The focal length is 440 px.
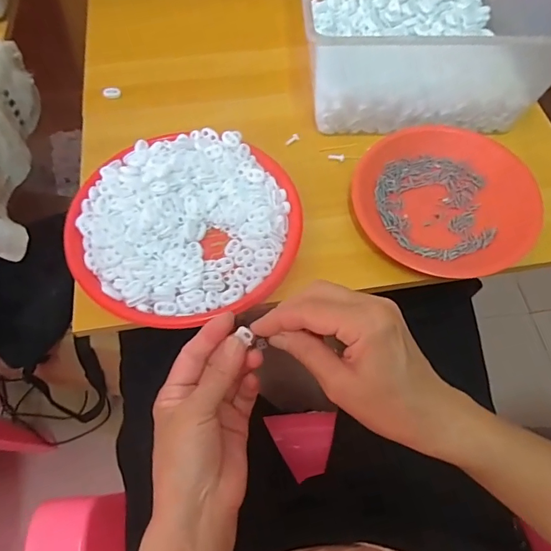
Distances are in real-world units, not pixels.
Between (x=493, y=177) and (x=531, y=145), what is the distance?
4.05 inches

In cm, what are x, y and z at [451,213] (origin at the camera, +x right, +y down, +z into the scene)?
(19.7, -7.0, 49.0)

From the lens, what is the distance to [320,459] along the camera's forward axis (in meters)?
0.528

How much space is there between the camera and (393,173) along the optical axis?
1.681ft

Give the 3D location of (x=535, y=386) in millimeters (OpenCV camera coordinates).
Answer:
(552, 235, 929)

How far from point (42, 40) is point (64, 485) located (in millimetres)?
922

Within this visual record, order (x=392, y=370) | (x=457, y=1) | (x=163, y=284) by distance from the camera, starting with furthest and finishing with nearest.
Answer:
(x=457, y=1), (x=163, y=284), (x=392, y=370)

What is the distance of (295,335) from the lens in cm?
29.7

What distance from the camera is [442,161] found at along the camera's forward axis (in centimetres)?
51.7

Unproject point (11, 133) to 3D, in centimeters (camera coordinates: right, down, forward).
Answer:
(-34.9, -18.7, 57.8)

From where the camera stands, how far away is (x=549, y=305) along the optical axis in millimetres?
969

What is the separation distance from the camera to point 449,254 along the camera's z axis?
46.6 cm

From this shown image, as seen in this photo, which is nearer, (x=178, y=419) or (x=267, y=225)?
(x=178, y=419)

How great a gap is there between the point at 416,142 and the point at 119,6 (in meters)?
0.449

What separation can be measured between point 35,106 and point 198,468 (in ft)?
2.020

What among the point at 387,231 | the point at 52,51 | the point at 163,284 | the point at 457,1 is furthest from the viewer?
the point at 52,51

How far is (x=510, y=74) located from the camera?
0.490 metres

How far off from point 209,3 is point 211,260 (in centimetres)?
39.5

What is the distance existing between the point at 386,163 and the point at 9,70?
20.82 inches

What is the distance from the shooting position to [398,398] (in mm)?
258

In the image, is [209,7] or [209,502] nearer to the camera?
[209,502]

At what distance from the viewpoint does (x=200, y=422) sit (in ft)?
0.922

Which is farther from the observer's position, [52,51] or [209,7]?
[52,51]
